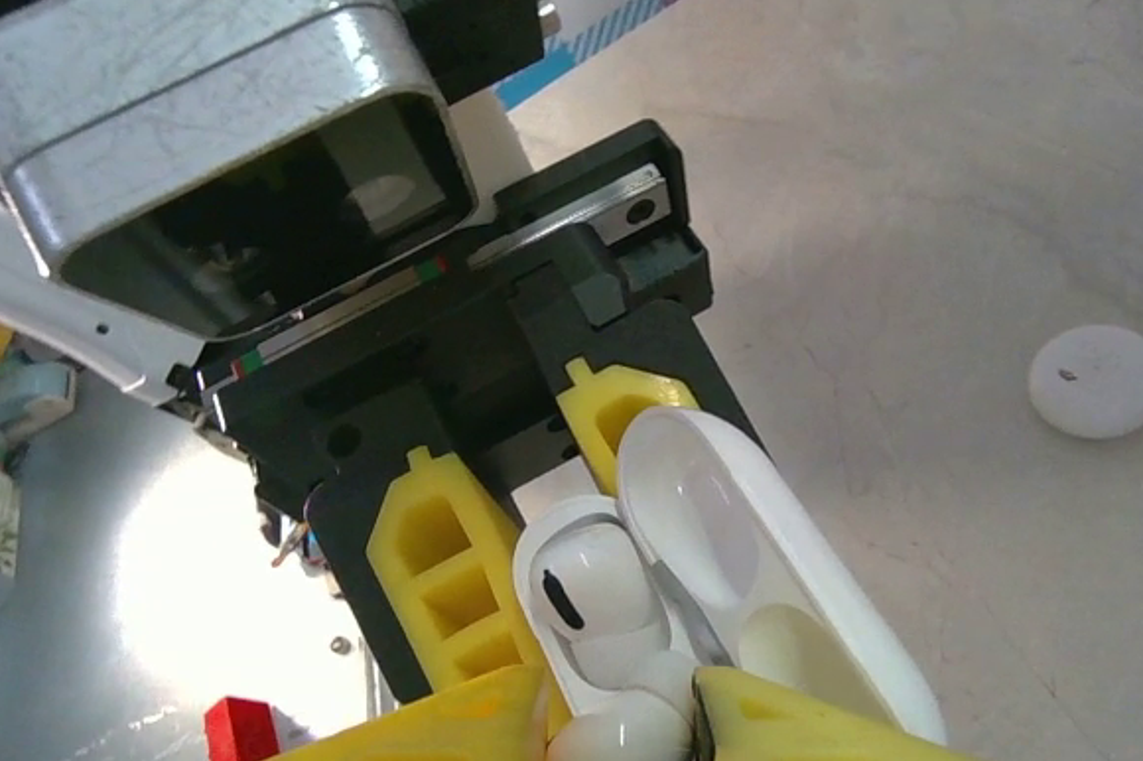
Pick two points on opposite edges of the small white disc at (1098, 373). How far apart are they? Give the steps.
Actual size ≈ 4.8 cm
Edges: (1098, 324), (1098, 438)
Apparent size = 438 − 324 = 114 px
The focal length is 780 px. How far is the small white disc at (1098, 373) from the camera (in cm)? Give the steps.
Depth = focal length × actual size ÷ apparent size = 780 × 4.8 ÷ 114 = 32.8 cm
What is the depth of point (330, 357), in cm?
12.8
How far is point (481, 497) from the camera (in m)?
0.119
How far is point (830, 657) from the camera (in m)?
0.088
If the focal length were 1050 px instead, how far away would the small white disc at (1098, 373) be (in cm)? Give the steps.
Depth = focal length × actual size ÷ apparent size = 1050 × 4.8 ÷ 114 = 44.2 cm
